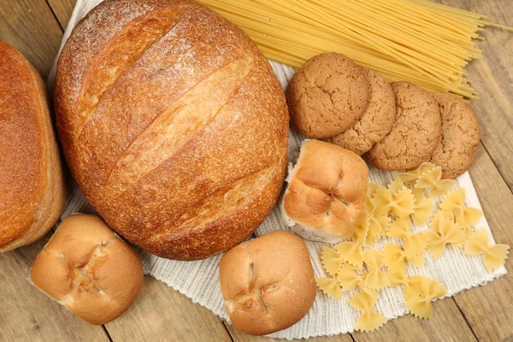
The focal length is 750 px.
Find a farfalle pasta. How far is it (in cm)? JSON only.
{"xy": [354, 244], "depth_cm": 58.3}
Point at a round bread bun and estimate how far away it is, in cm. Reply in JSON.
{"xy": [88, 269], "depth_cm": 53.9}
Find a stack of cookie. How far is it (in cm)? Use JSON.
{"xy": [382, 116], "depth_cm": 56.1}
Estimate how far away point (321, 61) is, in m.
0.561
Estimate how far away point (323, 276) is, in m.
0.589
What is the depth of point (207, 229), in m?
0.530
